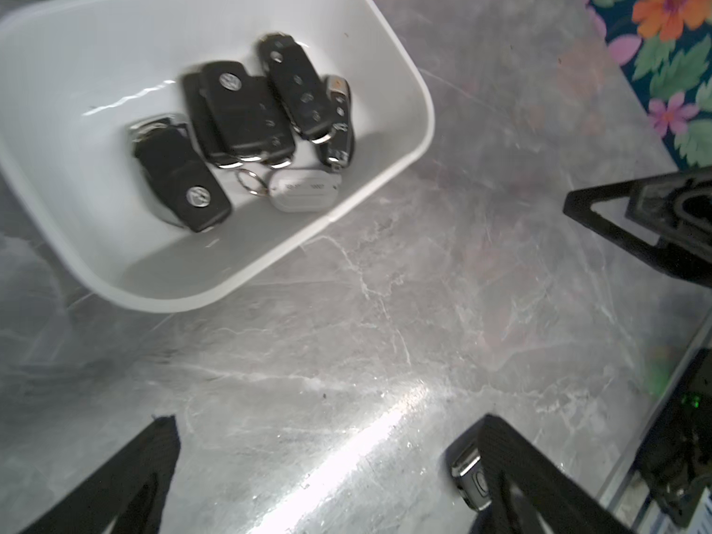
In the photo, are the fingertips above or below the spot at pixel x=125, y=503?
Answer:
above
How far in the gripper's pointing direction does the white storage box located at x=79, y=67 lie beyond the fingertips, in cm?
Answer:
approximately 14.7 cm
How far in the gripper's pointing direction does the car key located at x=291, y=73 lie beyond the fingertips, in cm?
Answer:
approximately 20.4 cm
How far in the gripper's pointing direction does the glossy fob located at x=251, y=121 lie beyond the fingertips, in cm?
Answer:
approximately 17.0 cm
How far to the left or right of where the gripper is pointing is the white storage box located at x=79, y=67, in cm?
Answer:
left by 14.9 cm
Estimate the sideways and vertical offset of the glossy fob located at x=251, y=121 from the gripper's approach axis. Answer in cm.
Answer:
left by 5.8 cm, up by 6.6 cm
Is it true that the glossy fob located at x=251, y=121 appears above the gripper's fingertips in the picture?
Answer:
yes
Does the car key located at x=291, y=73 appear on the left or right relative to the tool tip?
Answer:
left
